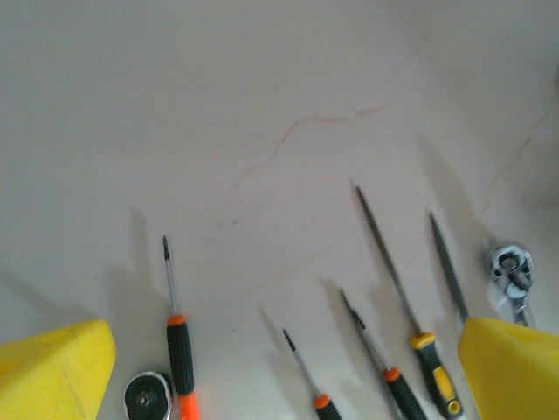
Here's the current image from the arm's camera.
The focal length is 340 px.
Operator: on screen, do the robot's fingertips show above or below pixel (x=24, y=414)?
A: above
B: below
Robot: A
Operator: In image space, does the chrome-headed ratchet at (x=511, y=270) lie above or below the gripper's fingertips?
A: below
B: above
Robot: B
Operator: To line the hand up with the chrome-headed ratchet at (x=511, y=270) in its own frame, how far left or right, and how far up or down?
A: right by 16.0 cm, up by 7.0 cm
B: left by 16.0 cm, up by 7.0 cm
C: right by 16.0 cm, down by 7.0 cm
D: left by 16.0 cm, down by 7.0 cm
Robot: C
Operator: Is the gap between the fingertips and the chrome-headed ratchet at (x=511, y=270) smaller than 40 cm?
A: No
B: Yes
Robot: B
